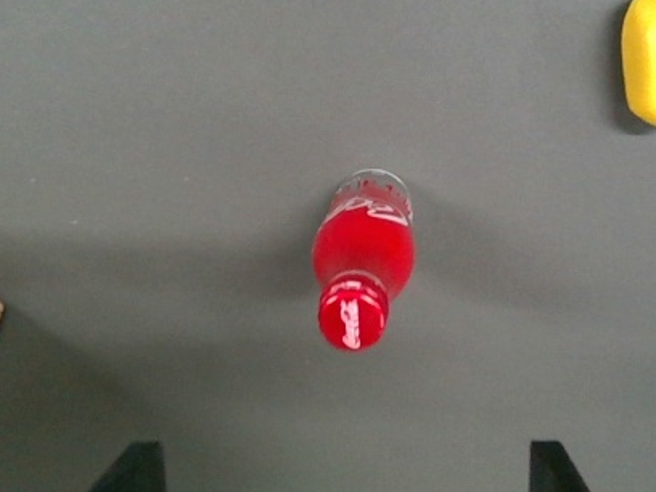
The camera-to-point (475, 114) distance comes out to 39 centimeters.
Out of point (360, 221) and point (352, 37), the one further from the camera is point (352, 37).
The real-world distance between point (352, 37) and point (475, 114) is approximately 9 centimeters.
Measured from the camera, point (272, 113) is 40 centimeters away.
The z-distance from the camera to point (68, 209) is 44 centimeters.
